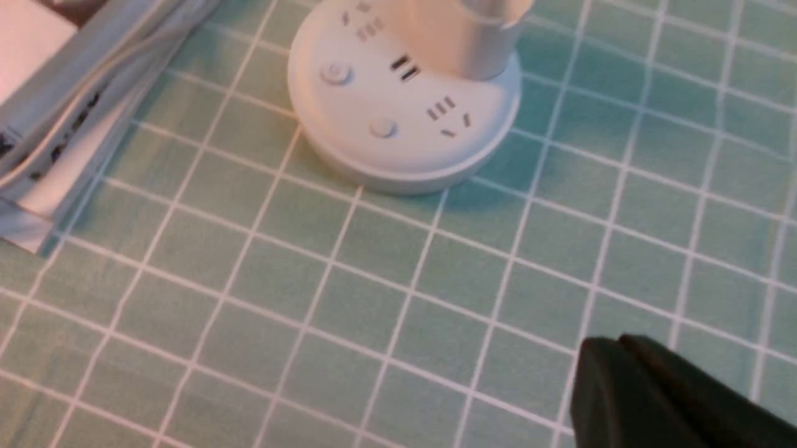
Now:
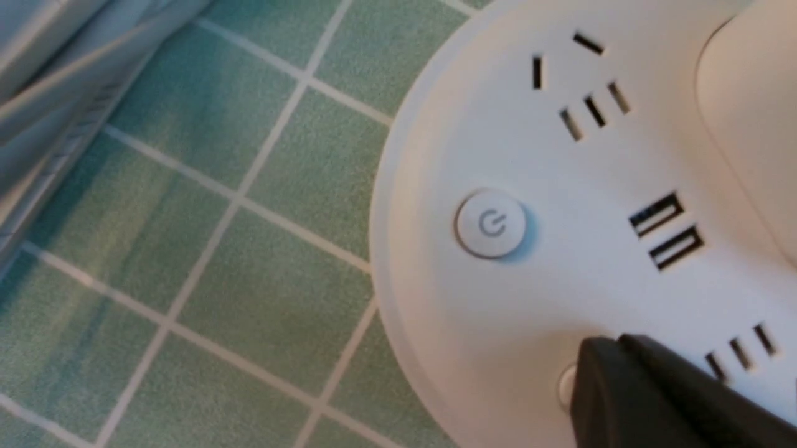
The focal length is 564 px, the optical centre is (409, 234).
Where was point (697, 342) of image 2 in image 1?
[422, 106]
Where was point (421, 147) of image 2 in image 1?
[306, 47]
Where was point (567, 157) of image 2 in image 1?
[363, 44]
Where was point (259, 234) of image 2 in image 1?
[241, 106]
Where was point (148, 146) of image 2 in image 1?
[186, 74]
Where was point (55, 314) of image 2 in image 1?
[149, 148]
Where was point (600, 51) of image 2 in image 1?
[371, 7]
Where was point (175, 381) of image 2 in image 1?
[208, 171]
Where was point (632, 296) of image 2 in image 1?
[394, 91]
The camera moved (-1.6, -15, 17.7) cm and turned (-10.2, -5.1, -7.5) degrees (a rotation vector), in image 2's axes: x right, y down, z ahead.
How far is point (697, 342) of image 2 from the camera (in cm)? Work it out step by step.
Match in image 1: (422, 106)
Lens distortion: small
Without the rotation = (422, 106) rotated by (10.2, 5.1, 7.5) degrees = (499, 0)
Parallax in y = 0 - 342 = -342 px
Pixels from centre = 0 - 234 = -234 px
Depth = (focal length × move down - pixels from centre × move ahead) / parallax = (564 × (-15) - (-234) × 17.7) / (-342) = (-8460 - (-4141.8)) / (-342) = -4318.2 / (-342) = 12.6 cm
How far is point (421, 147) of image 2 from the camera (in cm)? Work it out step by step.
Match in image 1: (306, 47)
Lens distortion: small
Without the rotation = (306, 47) rotated by (10.2, 5.1, 7.5) degrees = (385, -80)
Parallax in y = -80 - 147 = -227 px
Pixels from centre = -80 - 234 = -314 px
Depth = (focal length × move down - pixels from centre × move ahead) / parallax = (564 × (-15) - (-314) × 17.7) / (-227) = (-8460 - (-5557.8)) / (-227) = -2902.2 / (-227) = 12.8 cm
